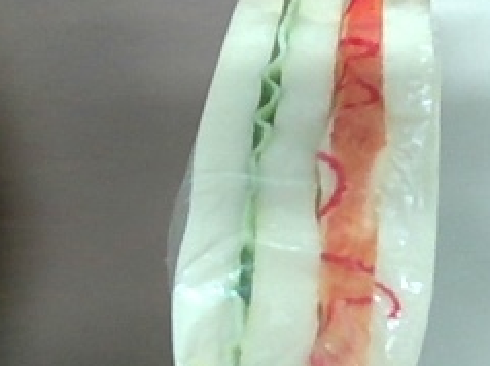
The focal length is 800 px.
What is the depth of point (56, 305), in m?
0.306
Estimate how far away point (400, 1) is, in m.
0.177
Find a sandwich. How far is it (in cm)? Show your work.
Pixel: (303, 258)
Edge pixels: (173, 334), (422, 344)
Span in the image = sqrt((422 - 173)^2 + (344 - 334)^2) = 249 px
Actual span: about 4.4 cm
Depth = focal length * actual span / span in the image = 800 * 4.4 / 249 = 14.1 cm
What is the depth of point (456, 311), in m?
0.302
